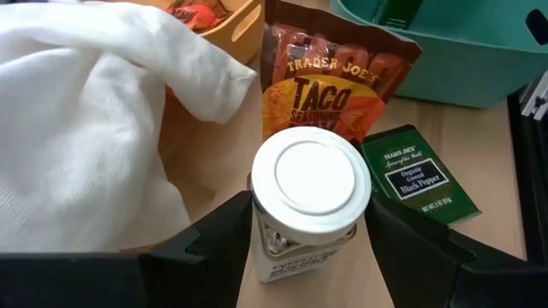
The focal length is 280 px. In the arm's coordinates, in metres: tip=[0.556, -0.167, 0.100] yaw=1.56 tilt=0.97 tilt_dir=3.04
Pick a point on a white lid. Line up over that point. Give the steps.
White lid: at (310, 179)
Spot straight below the gripper: (302, 204)
Offset right in the image: about 0.001 m
Offset up in the image: about 0.004 m
Image right, in the arm's axes = (cos(yaw), sin(yaw)) = (cos(1.56), sin(1.56)) = (0.011, 1.000)
Image up, in the arm's axes = (-sin(yaw), cos(yaw)) = (-1.000, 0.011)
Move = offset right * image right + offset up * image up = 0.001 * (0.011, 1.000) + 0.004 * (-1.000, 0.011) = (-0.004, 0.001) m
Goal = tip + move = (0.556, -0.167) + (-0.004, 0.001) = (0.552, -0.166) m
Distance to move = sqrt((-0.004)^2 + 0.001^2) = 0.004 m
Already lined up (within 0.02 m)? 0.004 < 0.02, so yes
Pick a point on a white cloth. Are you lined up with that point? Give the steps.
White cloth: at (86, 120)
Spot straight below the gripper: (302, 204)
Offset right in the image: about -0.080 m
Offset up in the image: about 0.019 m
Image right, in the arm's axes = (cos(yaw), sin(yaw)) = (cos(1.56), sin(1.56)) = (0.011, 1.000)
Image up, in the arm's axes = (-sin(yaw), cos(yaw)) = (-1.000, 0.011)
Move = offset right * image right + offset up * image up = -0.080 * (0.011, 1.000) + 0.019 * (-1.000, 0.011) = (-0.020, -0.080) m
Goal = tip + move = (0.556, -0.167) + (-0.020, -0.080) = (0.536, -0.247) m
Distance to move = sqrt((-0.020)^2 + (-0.080)^2) = 0.082 m
Lined up (within 0.02 m)? 0.082 >= 0.02, so no
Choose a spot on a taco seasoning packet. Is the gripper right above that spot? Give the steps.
Taco seasoning packet: at (343, 81)
Spot straight below the gripper: (302, 204)
Offset right in the image: about 0.027 m
Offset up in the image: about 0.074 m
Image right, in the arm's axes = (cos(yaw), sin(yaw)) = (cos(1.56), sin(1.56)) = (0.011, 1.000)
Image up, in the arm's axes = (-sin(yaw), cos(yaw)) = (-1.000, 0.011)
Move = offset right * image right + offset up * image up = 0.027 * (0.011, 1.000) + 0.074 * (-1.000, 0.011) = (-0.074, 0.028) m
Goal = tip + move = (0.556, -0.167) + (-0.074, 0.028) = (0.482, -0.139) m
Distance to move = sqrt((-0.074)^2 + 0.028^2) = 0.079 m
Lined up (within 0.02 m)? 0.079 >= 0.02, so no
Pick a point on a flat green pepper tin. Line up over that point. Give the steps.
Flat green pepper tin: at (418, 174)
Spot straight below the gripper: (302, 204)
Offset right in the image: about 0.100 m
Offset up in the image: about 0.057 m
Image right, in the arm's axes = (cos(yaw), sin(yaw)) = (cos(1.56), sin(1.56)) = (0.011, 1.000)
Image up, in the arm's axes = (-sin(yaw), cos(yaw)) = (-1.000, 0.011)
Move = offset right * image right + offset up * image up = 0.100 * (0.011, 1.000) + 0.057 * (-1.000, 0.011) = (-0.056, 0.101) m
Goal = tip + move = (0.556, -0.167) + (-0.056, 0.101) = (0.500, -0.066) m
Distance to move = sqrt((-0.056)^2 + 0.101^2) = 0.115 m
Already lined up (within 0.02 m)? 0.115 >= 0.02, so no
